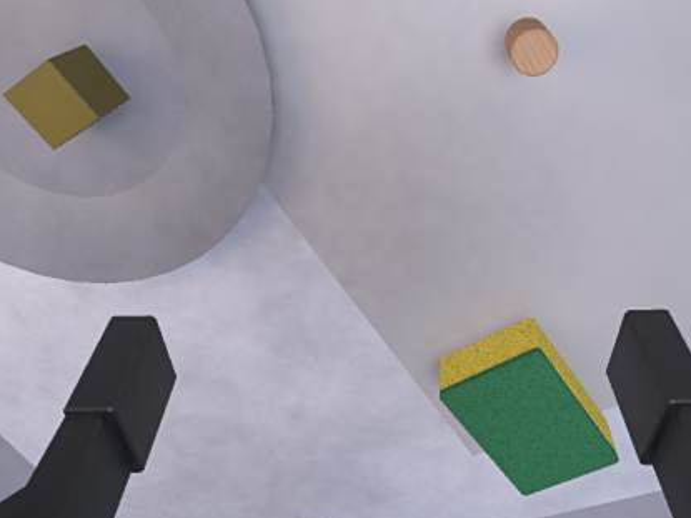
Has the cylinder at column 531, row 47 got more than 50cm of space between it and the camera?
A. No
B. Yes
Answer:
A.
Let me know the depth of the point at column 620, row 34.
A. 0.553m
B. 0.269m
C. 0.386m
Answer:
B.
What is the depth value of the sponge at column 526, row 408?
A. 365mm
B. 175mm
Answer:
A.
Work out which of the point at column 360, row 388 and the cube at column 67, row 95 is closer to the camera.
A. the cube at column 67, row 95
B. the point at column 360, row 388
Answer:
A.
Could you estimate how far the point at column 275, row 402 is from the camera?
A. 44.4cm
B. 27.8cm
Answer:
A.
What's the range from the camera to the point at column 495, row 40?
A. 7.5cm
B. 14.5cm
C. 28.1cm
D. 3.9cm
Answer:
C.
